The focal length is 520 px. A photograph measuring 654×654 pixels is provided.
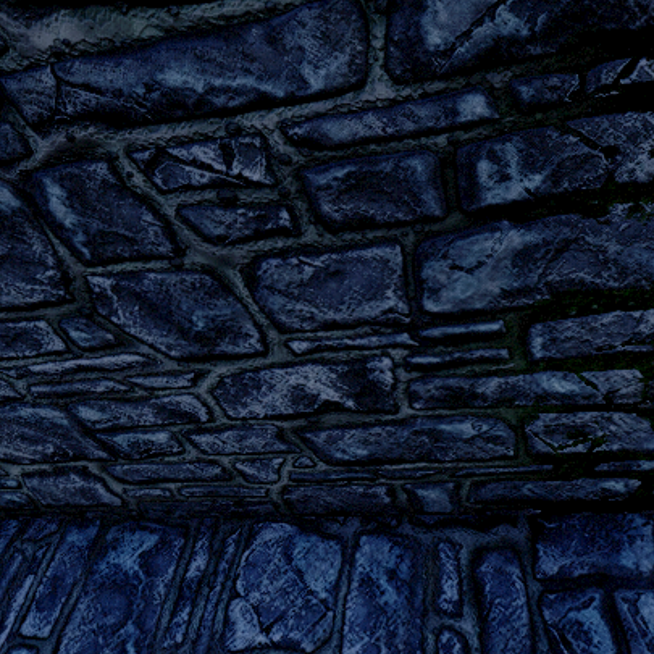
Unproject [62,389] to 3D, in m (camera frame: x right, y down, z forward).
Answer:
(-1.22, 0.27, 2.49)

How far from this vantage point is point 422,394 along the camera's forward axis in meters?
2.18

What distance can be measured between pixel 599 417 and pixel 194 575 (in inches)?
93.0

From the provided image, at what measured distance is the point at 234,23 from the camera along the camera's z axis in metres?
1.16

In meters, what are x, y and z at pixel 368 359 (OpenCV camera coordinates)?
(0.17, 0.11, 2.05)

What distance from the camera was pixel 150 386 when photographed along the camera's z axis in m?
2.38

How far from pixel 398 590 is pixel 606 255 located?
2.05 metres

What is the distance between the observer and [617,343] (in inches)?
71.3

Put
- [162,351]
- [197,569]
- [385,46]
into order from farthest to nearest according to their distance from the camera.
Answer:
[197,569]
[162,351]
[385,46]

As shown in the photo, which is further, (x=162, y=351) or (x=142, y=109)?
(x=162, y=351)

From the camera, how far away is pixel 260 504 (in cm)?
315

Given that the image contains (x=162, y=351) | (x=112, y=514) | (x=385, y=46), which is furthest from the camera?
(x=112, y=514)

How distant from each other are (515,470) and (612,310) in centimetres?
111

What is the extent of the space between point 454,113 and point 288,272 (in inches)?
29.9

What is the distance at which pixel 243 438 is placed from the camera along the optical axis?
2.62 meters

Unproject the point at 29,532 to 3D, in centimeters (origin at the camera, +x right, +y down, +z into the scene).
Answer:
(-196, 133, 369)

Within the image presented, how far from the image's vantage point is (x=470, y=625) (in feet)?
8.58

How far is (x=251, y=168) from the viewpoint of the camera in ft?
4.80

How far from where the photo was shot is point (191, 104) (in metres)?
1.33

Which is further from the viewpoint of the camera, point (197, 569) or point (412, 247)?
point (197, 569)

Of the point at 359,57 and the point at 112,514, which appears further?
the point at 112,514

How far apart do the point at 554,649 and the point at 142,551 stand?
230cm

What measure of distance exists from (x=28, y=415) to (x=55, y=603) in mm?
1305
